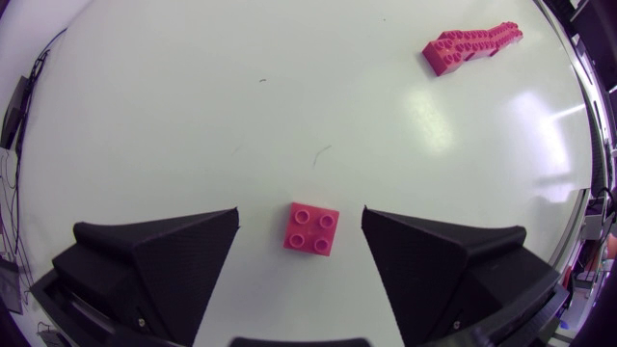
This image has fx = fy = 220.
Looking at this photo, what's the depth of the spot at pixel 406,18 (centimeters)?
18.7
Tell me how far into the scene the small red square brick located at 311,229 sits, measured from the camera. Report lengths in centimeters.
13.6
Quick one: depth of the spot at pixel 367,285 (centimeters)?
14.6
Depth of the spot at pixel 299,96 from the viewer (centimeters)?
17.2
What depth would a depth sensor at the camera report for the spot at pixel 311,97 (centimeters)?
17.1
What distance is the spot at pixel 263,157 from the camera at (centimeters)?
16.4
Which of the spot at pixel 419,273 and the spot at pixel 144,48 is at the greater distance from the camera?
spot at pixel 144,48
